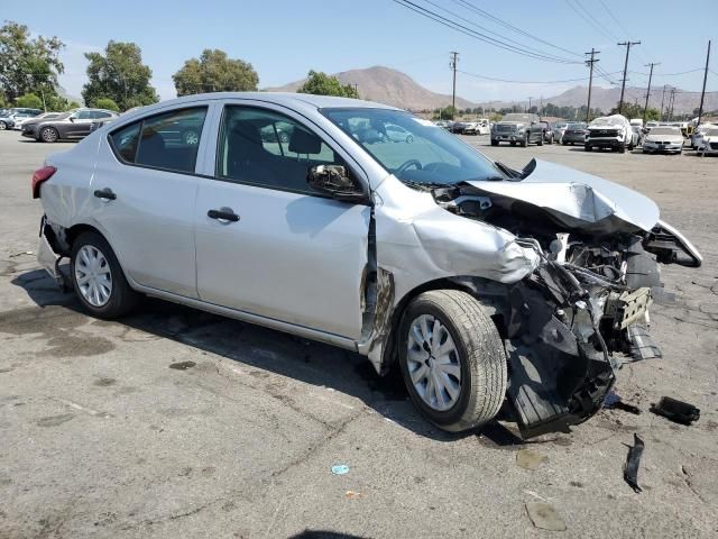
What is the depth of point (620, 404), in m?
3.807
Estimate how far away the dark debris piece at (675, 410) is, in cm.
369.5
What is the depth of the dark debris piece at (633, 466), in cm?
316.4
